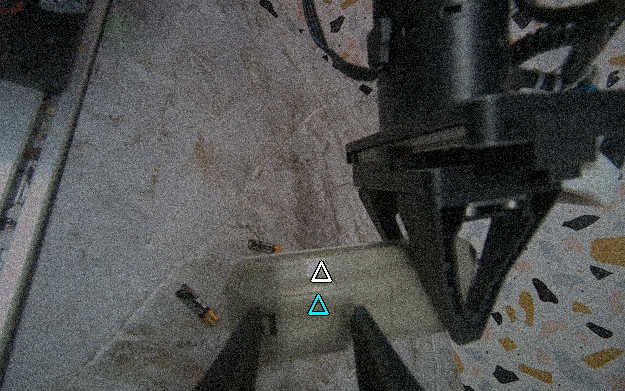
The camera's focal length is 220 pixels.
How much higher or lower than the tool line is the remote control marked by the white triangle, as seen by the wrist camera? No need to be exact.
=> 1 cm up
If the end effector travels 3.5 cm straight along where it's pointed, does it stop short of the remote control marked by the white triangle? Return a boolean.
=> False
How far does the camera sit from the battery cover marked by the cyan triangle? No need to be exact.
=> 10 cm
